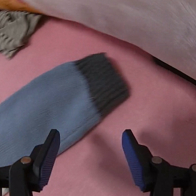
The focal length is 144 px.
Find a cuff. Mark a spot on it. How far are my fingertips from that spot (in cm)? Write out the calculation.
Where the fingertips would meet: at (92, 134), depth ≈ 12.9 cm
Cuff: at (102, 79), depth ≈ 17.5 cm
Ahead = object depth − fingertip depth = 17.5 − 12.9 = 4.6 cm
Right of the fingertips ≈ 1.3 cm
Down from the fingertips ≈ -5.6 cm
Straight-line distance = √(ahead² + right² + down²) = √(4.6² + 1.3² + (-5.6)²) = 7.4 cm
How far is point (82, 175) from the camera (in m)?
0.147
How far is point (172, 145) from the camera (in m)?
0.140
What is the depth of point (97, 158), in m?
0.152
